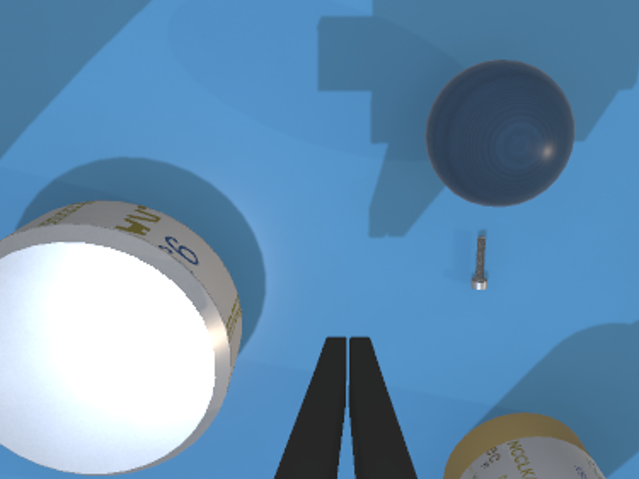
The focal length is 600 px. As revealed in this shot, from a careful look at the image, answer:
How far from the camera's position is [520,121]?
151mm

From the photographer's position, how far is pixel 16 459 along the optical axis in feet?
0.768

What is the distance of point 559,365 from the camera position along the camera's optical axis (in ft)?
0.725

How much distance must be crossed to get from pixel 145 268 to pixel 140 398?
42 millimetres

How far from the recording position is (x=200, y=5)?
0.183m

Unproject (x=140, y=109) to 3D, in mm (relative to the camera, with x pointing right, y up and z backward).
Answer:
(-56, 41, -193)

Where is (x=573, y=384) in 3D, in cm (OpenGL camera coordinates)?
(9.8, -5.6, -22.3)

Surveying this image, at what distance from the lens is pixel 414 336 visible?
21.7cm

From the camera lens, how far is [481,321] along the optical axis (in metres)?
0.215

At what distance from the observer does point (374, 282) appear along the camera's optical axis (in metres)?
0.211

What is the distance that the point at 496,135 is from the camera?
0.153m

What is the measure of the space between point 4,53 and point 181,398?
4.64 inches

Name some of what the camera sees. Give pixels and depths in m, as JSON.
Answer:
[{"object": "bolt", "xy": [479, 266], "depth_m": 0.204}, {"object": "can", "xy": [94, 338], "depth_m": 0.179}, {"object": "ball", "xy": [500, 133], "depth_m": 0.152}]
